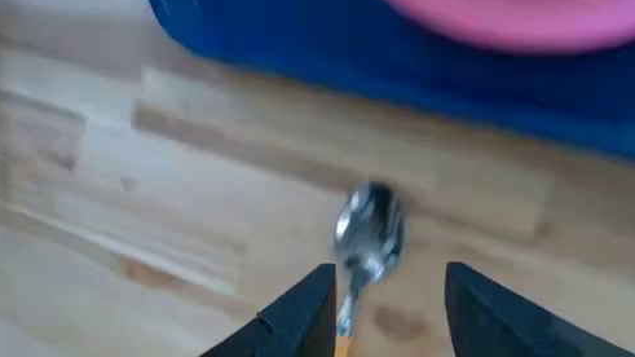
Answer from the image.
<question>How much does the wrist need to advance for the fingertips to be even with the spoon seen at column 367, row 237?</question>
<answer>13.3 cm in the pointing direction.</answer>
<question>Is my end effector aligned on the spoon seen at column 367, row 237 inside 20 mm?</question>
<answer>no</answer>
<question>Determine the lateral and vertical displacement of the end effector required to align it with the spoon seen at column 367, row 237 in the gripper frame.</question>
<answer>Move the gripper 0.4 cm to the left and 4.9 cm down.</answer>
